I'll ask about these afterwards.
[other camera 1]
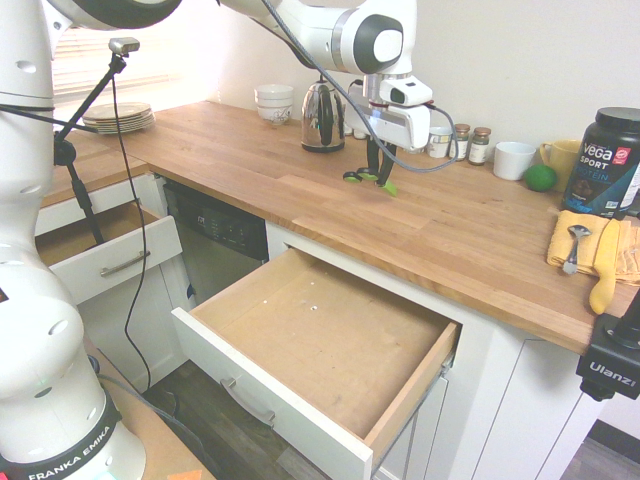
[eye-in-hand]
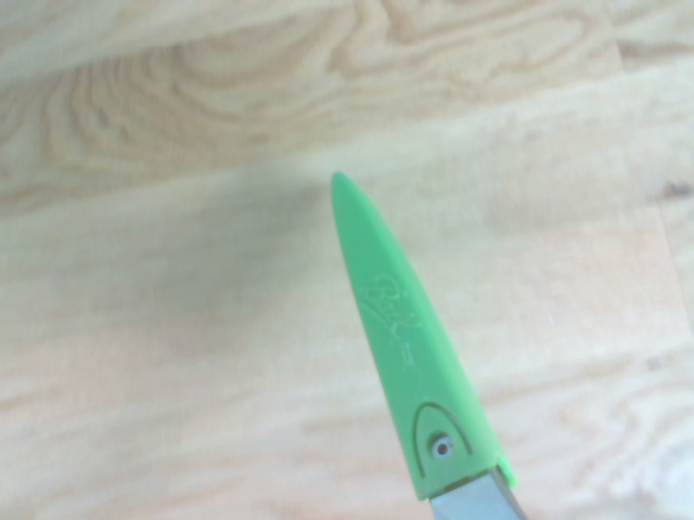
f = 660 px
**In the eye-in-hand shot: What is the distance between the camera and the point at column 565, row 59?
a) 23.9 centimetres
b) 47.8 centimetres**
a

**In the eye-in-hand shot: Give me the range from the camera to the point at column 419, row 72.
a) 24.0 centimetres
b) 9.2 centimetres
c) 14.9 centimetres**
a

